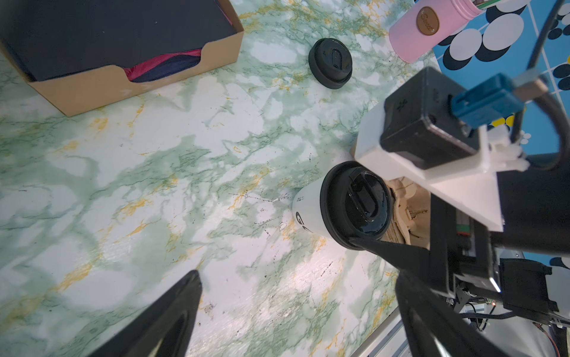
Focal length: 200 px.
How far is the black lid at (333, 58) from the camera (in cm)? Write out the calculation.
Real size: about 8.5 cm
Edges: (315, 77), (346, 47)
Apparent size = sqrt((346 - 315)^2 + (77 - 47)^2) = 43 px
Depth = focal length * real size / apparent size = 200 * 8.5 / 43 = 39.5 cm
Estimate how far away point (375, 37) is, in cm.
49.1
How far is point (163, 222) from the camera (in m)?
0.23
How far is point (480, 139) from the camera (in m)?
0.08
